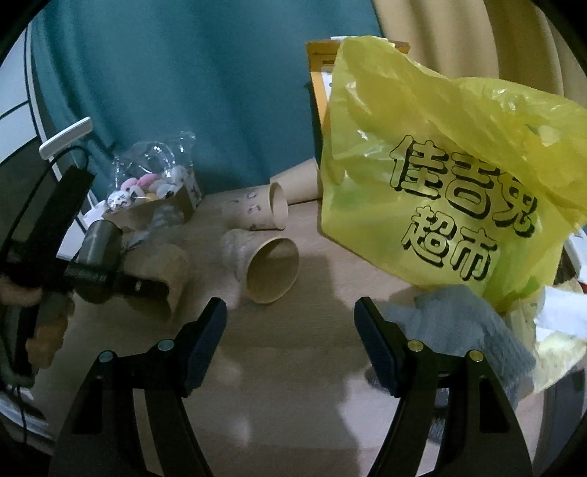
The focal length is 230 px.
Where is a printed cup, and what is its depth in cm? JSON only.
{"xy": [261, 209], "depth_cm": 30.5}
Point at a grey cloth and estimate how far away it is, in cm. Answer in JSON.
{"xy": [455, 321], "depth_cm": 12.3}
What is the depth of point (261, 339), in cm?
21.1
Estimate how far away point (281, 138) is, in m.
0.40
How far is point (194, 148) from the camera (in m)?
0.45
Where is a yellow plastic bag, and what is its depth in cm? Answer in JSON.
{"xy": [449, 181], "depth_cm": 17.6}
